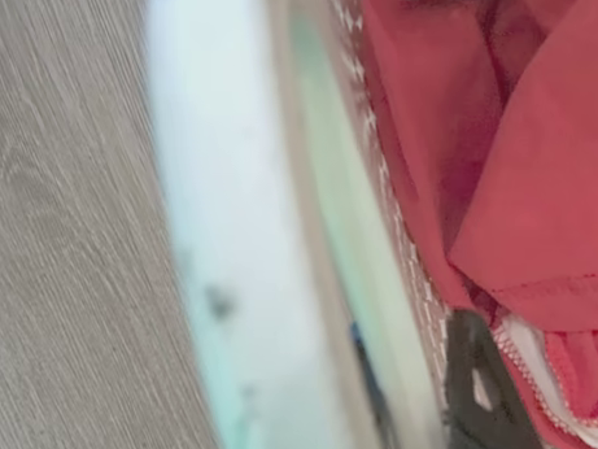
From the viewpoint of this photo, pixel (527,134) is 12.9 centimetres away.
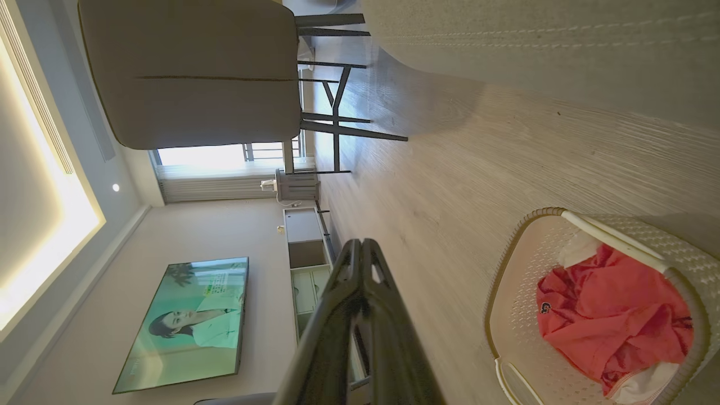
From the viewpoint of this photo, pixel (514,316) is 46.3 centimetres away.
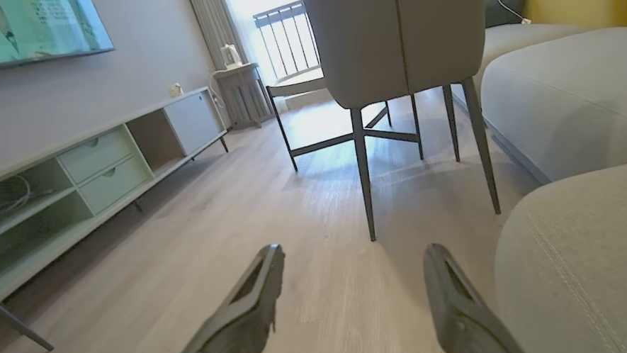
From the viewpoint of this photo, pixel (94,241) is 196.6 centimetres away.
